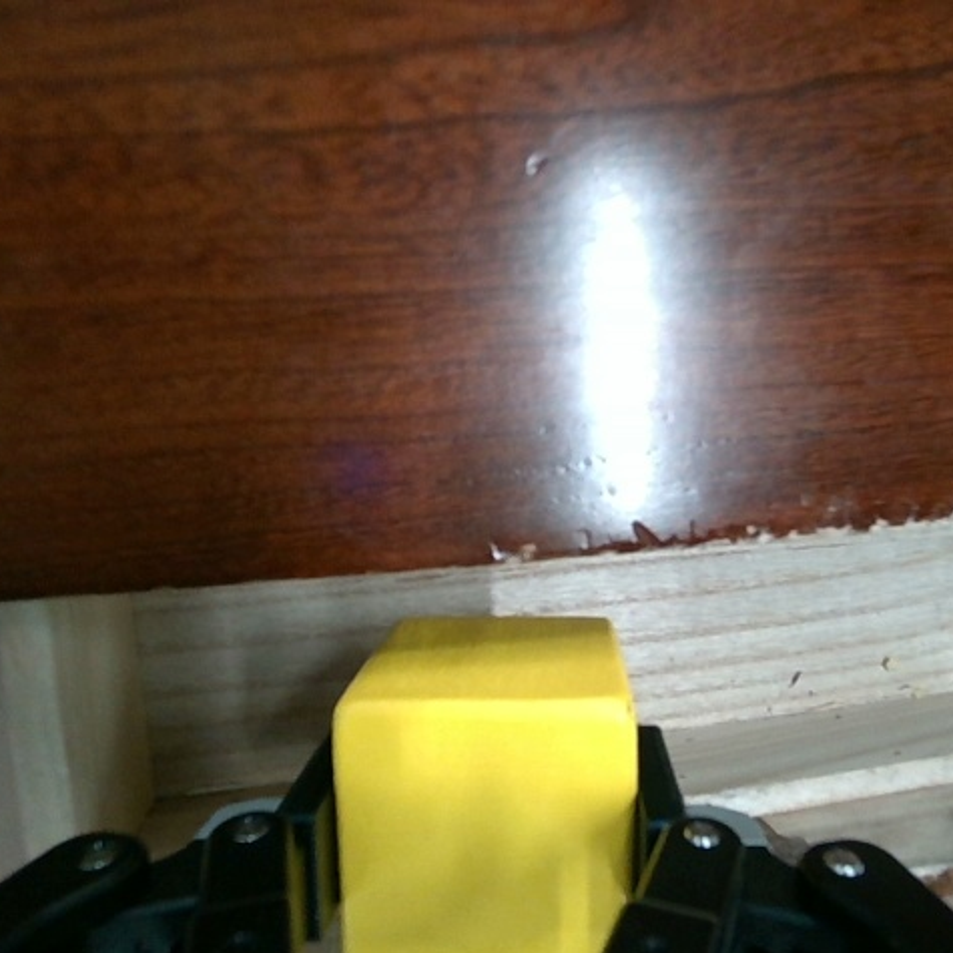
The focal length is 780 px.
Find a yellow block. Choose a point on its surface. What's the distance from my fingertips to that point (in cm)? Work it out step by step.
Where the fingertips would meet: at (501, 767), depth ≈ 16.4 cm
Yellow block: at (488, 731), depth ≈ 12.2 cm
Forward = object depth − fingertip depth = 12.2 − 16.4 = -4.2 cm
Right of the fingertips ≈ 0.1 cm
Down from the fingertips ≈ -2.1 cm
Distance = √(forward² + right² + down²) = √((-4.2)² + 0.1² + (-2.1)²) = 4.7 cm
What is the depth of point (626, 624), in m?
0.238
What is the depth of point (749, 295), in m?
0.144
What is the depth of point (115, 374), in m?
0.124
